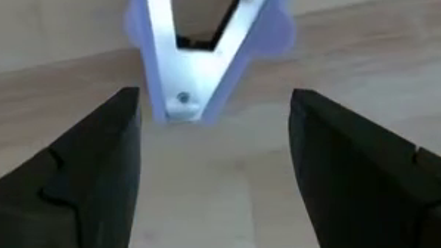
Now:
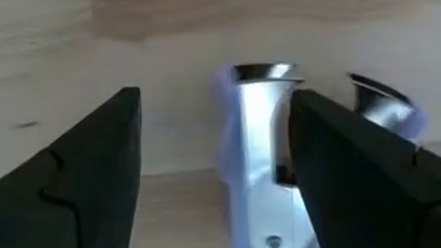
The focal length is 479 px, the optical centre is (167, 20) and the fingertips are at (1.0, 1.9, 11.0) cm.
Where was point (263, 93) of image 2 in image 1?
out of view
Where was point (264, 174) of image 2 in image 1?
[169, 43]
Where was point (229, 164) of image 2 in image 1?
[139, 36]
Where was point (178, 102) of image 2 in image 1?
out of view
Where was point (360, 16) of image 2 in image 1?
out of view
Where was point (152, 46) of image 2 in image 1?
out of view
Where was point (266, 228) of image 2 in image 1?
[175, 86]
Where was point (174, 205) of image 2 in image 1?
[100, 80]
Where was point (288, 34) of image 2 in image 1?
out of view
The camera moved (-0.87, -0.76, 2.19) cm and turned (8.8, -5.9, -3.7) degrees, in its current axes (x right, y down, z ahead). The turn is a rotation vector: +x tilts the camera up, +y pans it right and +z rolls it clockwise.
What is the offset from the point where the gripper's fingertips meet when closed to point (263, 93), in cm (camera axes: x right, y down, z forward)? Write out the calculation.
Same point in image 1: out of view, so can't triangulate
Depth by eye ≈ 10.9 cm
Right of the camera = (x − centre x) × depth ÷ focal length = (263 − 167) × 10.9 ÷ 479 = 2.2 cm
Down from the camera = (y − centre y) × depth ÷ focal length = (93 − 20) × 10.9 ÷ 479 = 1.7 cm
Offset = (right, down, depth) − fingertips = (2.2, 1.7, 10.9) − (1.0, 1.9, 11.0) = (1.2, -0.2, -0.1) cm
If I closed now, would that point be between the fingertips? yes
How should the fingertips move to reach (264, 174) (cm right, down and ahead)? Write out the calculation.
Same point in image 1: (169, 43)
Lens distortion: small
Corrected for the turn = (169, 43) rotated by (-8.8, 5.9, 3.7) degrees = (215, 120)
Parallax in y = 120 − 174 = -54 px
Pixels from centre = 120 − 20 = 100 px
Depth = (focal length × move down − pixels from centre × move ahead) ÷ parallax = (479 × (-0.76) − 100 × 2.19) ÷ (-54) = (-364.04 − 219) ÷ (-54) = -583.04 ÷ (-54) = 10.8 cm
Right of the camera = (x − centre x) × depth ÷ focal length = (264 − 167) × 10.8 ÷ 479 = 2.2 cm
Down from the camera = (y − centre y) × depth ÷ focal length = (174 − 20) × 10.8 ÷ 479 = 3.5 cm
Offset = (right, down, depth) − fingertips = (2.2, 3.5, 10.8) − (1.0, 1.9, 11.0) = (1.2, 1.6, -0.2) cm
If I closed now, would that point be between the fingertips? maybe
